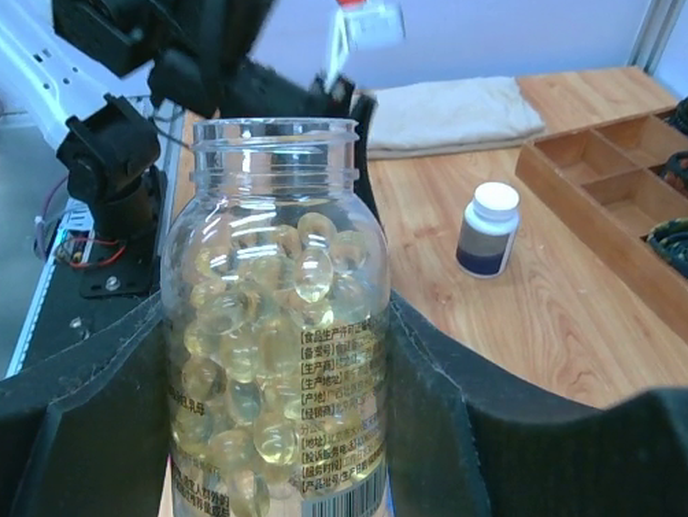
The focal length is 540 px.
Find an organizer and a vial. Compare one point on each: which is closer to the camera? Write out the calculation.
Organizer: at (617, 155), depth ≈ 59.7 cm
Vial: at (489, 228), depth ≈ 48.5 cm
Compare the depths: 48.5 < 59.7
Closer to the camera: vial
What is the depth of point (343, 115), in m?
0.375
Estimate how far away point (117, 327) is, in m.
0.109
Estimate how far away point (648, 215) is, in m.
0.572
